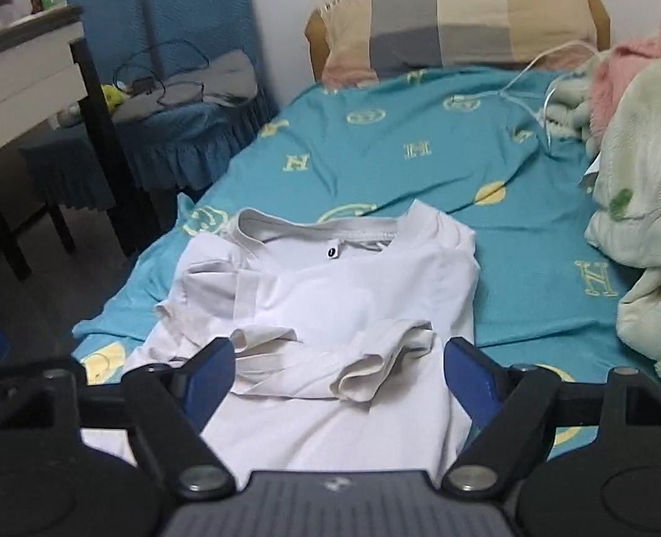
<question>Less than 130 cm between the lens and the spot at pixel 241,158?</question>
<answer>Yes.</answer>
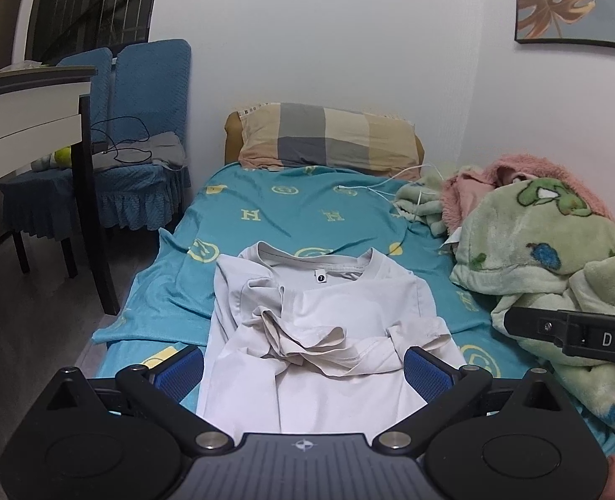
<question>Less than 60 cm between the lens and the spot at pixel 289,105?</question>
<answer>No.</answer>
